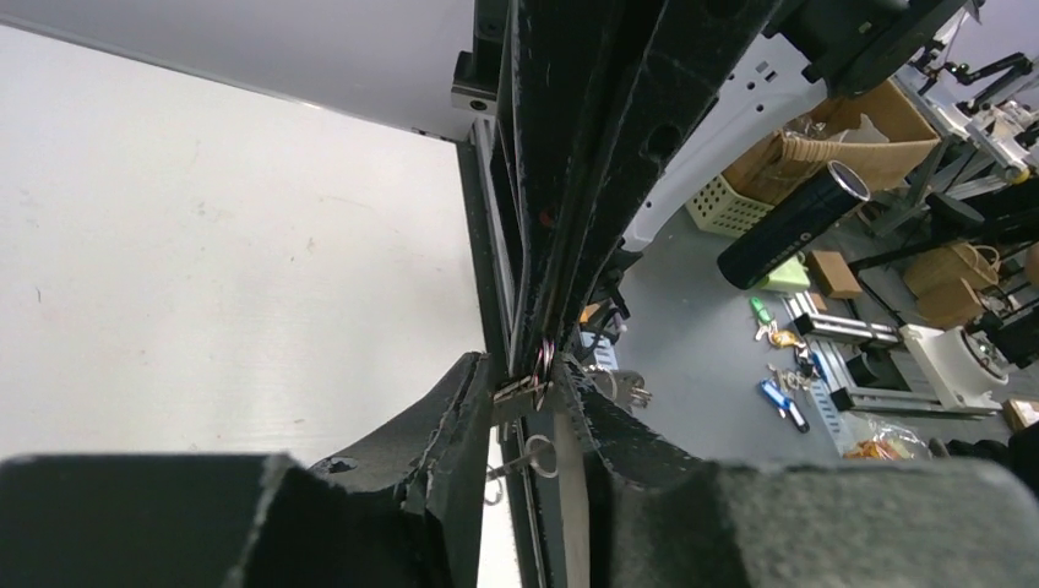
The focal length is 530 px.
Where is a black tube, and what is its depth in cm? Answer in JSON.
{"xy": [834, 190], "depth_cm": 66.8}
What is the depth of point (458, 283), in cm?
55.7
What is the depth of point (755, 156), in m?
0.723
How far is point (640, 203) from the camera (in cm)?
13.6
